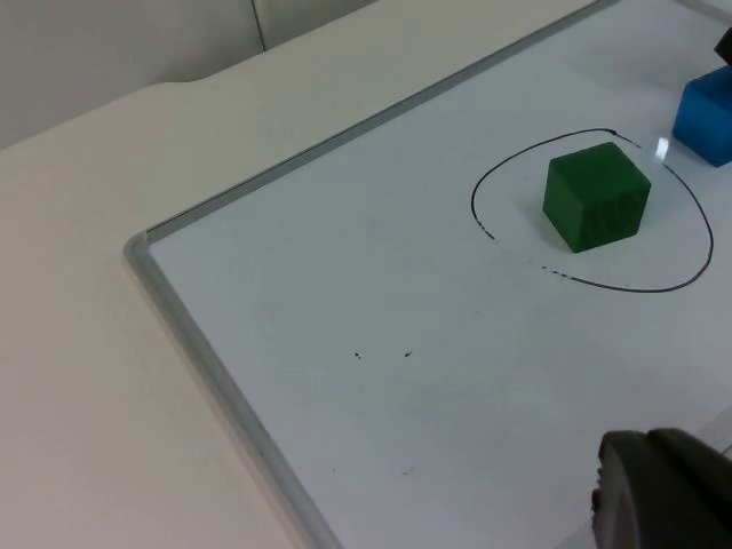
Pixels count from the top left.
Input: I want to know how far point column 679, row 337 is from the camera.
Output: 44 cm
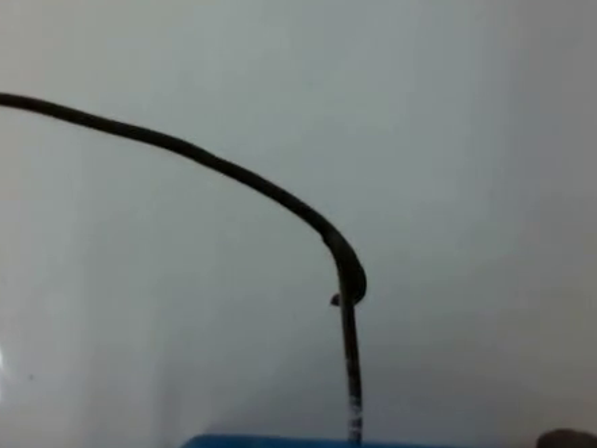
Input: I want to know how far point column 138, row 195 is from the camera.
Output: 14 cm
